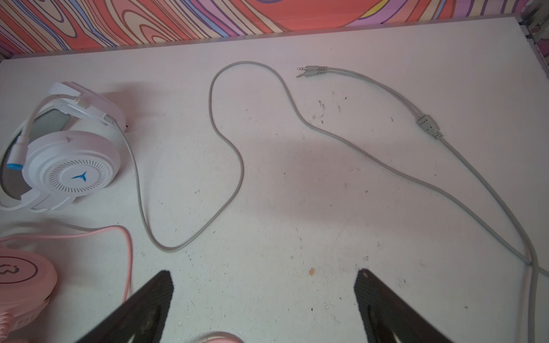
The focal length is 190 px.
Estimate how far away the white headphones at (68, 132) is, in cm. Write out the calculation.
Physical span ~ 17.4 cm
Opposite edges: (56, 209), (76, 83)
Span in pixels = sqrt((76 - 56)**2 + (209 - 83)**2) = 128 px
Depth = focal length * physical span / span in pixels = 190 * 17.4 / 128 = 25.8 cm
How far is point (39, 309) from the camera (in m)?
0.248
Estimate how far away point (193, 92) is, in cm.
35.8
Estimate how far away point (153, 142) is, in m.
0.330
